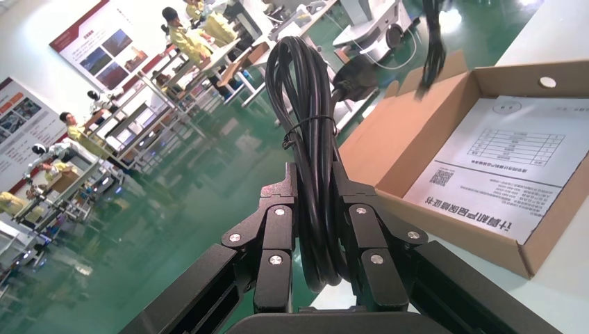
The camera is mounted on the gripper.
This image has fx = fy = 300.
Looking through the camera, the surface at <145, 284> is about 243.3 centimeters away.
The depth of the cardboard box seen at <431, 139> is 41.1 centimeters.
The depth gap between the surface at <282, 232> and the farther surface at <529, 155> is 22.2 centimeters.
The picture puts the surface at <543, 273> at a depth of 25.4 centimeters.
